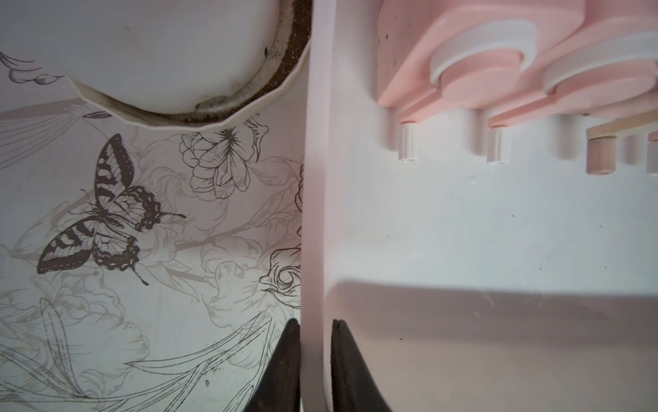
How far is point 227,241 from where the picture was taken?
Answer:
About 146 millimetres
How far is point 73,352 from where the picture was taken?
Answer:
About 140 millimetres
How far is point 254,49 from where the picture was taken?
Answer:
About 123 millimetres
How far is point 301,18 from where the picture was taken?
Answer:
About 146 millimetres
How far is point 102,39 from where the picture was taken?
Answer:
About 75 millimetres
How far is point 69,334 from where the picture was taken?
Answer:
About 140 millimetres
